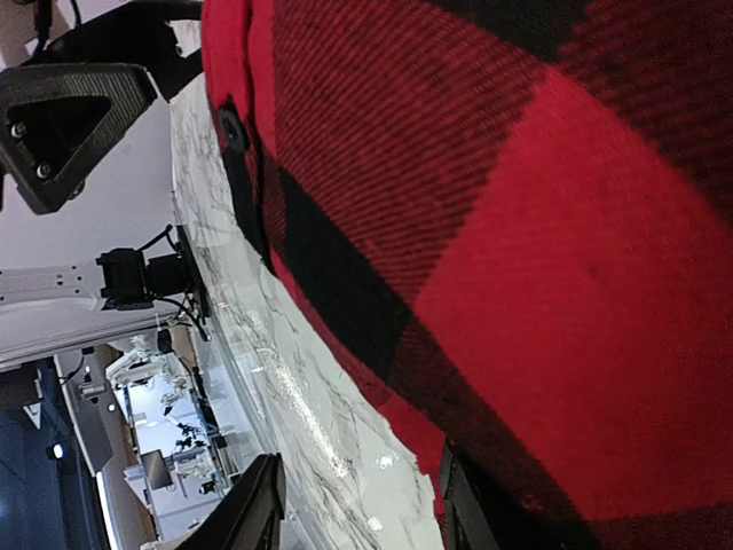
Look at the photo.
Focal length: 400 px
Question: What's the front-to-back distance from the surface at (325, 368) to the surface at (228, 356), relative to the camera? Reply in plain English.
Answer: Looks like 10 inches.

Question: how far apart the surface at (93, 68) and the surface at (243, 402)
Reply in plain English.
Answer: approx 15 inches

Question: Report the point-to-point distance between the surface at (228, 356) and the surface at (361, 453). Reply in plain English.
Answer: It's about 12 inches.

Question: Say the depth of the surface at (321, 512). Reply in plain English.
Answer: The camera is 9 inches from the surface at (321, 512).

Question: camera distance: the surface at (243, 402) less than the surface at (93, 68)? (Y/N)
Answer: N

Question: Is it more than 4 inches from the camera to the surface at (361, 453)? (Y/N)
Answer: Y

